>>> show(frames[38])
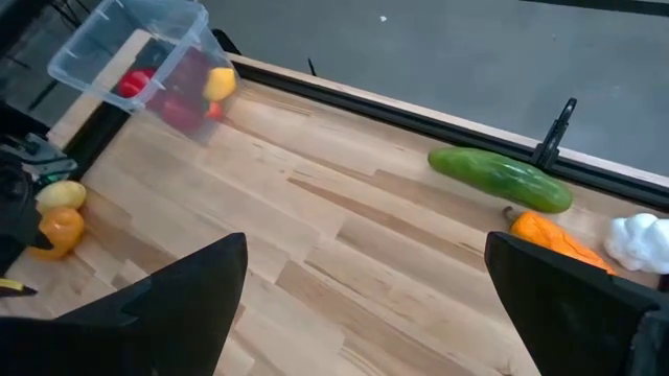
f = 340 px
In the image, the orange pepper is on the left.
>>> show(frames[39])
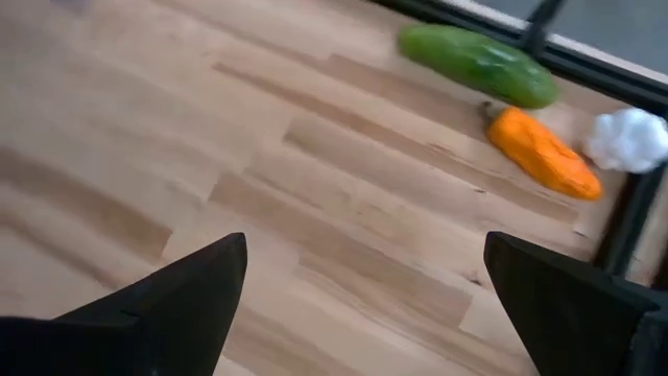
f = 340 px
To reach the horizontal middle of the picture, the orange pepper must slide left.
